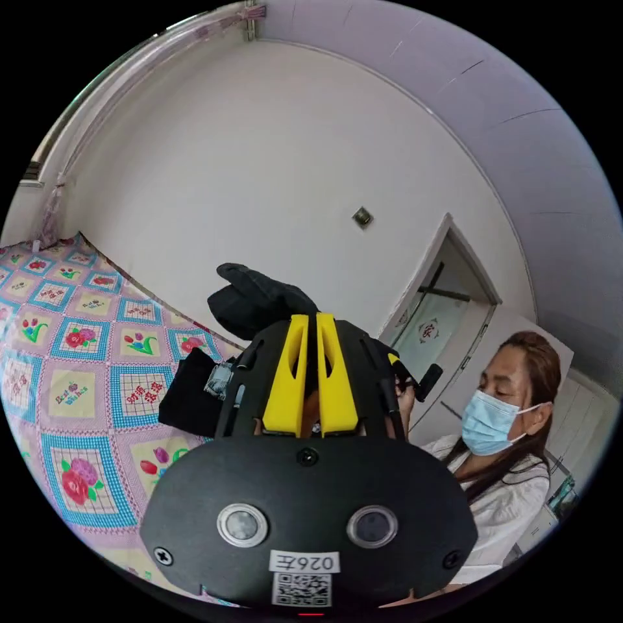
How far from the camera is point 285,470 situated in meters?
0.04
